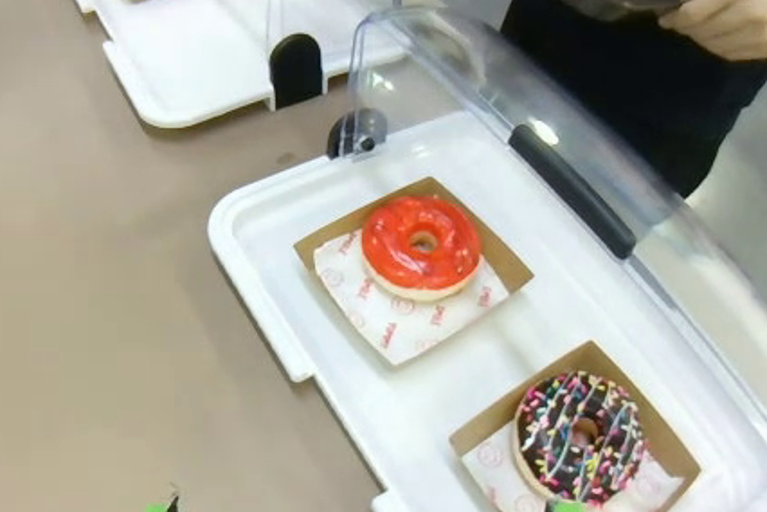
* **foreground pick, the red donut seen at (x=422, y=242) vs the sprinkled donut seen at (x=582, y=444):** the sprinkled donut
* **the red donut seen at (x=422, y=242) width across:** 9.1 centimeters
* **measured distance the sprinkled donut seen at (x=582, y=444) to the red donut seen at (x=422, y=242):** 19.6 centimeters
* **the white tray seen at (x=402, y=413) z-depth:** 45.8 centimeters
